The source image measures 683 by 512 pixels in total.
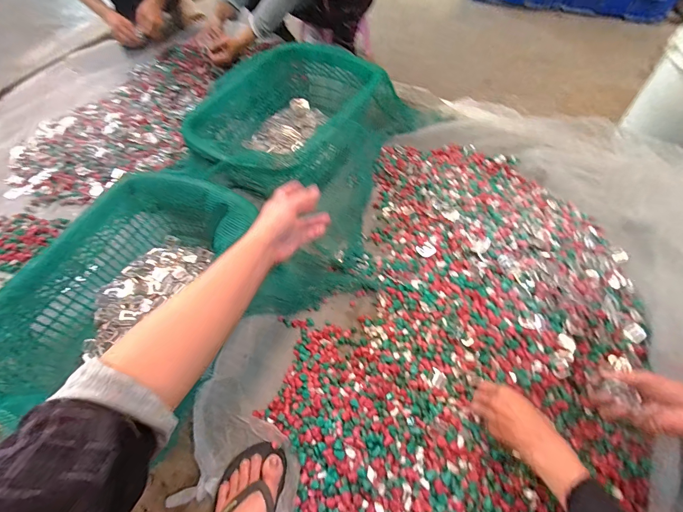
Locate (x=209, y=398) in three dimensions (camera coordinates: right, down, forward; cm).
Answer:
(-22.9, 24.8, 55.8)

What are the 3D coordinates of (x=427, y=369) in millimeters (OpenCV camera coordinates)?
(153, 204, 576)

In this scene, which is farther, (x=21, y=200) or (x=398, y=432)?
(x=21, y=200)

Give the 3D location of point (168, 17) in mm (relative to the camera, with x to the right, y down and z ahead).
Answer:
(-767, -1055, 1426)

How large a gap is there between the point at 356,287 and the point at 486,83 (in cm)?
117.3

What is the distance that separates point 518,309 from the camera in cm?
57.7

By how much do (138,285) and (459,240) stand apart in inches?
27.26

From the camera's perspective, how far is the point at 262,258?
0.39 metres

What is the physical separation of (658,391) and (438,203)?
0.47 m

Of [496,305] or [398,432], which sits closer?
[398,432]

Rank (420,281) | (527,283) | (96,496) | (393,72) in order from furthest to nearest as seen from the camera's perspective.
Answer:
(393,72), (420,281), (527,283), (96,496)

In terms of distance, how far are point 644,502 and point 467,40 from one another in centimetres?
174.9

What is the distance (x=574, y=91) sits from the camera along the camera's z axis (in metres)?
1.24

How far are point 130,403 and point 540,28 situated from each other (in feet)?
6.85

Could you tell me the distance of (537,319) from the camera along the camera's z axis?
0.57m

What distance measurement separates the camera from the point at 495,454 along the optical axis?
20.06 inches

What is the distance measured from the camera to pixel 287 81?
3.307ft

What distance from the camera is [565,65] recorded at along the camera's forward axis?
1.34 m

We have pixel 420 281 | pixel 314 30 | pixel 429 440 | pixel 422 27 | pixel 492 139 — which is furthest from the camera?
pixel 422 27

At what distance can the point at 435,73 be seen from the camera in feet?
4.58

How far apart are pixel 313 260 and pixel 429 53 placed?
1.30 metres

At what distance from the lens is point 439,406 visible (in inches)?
21.38

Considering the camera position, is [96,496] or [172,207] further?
[172,207]
